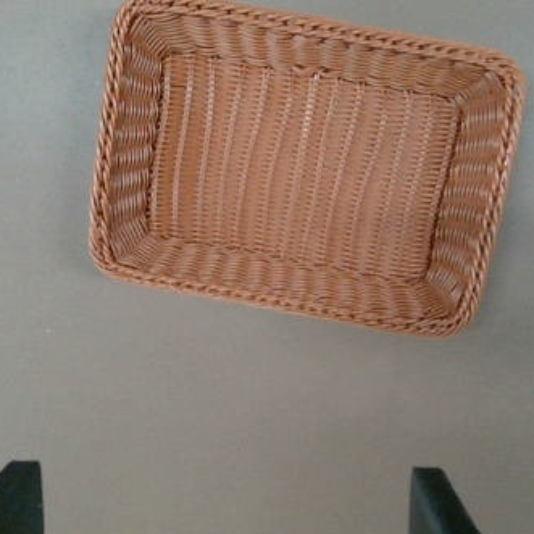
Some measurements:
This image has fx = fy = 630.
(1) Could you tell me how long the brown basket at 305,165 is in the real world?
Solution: The true length of the brown basket at 305,165, not its pixel size, is 34.2 cm.
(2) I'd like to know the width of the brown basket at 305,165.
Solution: The brown basket at 305,165 is approximately 24.4 cm in width.
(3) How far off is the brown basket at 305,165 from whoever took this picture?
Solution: The brown basket at 305,165 is at a depth of 58.3 cm.
